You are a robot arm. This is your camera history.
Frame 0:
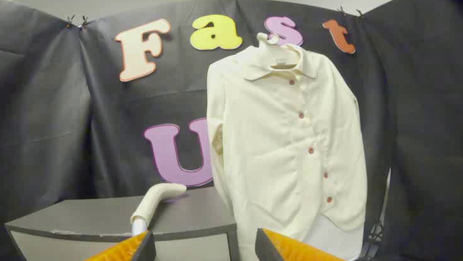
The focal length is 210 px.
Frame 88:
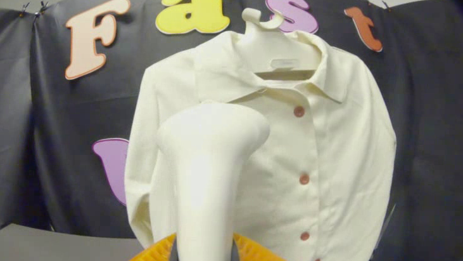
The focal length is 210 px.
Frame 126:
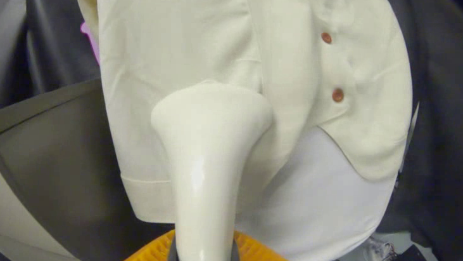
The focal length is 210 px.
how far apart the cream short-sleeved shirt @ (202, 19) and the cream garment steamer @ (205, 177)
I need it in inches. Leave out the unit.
6.0
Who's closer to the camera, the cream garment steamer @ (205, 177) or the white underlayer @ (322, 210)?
cream garment steamer
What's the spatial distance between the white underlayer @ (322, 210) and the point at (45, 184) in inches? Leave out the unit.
11.6
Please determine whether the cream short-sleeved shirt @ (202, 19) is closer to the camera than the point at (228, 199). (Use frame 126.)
no
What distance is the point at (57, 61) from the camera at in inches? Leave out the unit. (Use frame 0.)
26.3
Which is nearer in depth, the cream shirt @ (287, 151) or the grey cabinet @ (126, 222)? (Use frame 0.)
grey cabinet
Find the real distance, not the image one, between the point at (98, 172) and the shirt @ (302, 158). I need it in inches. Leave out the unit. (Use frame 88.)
24.4
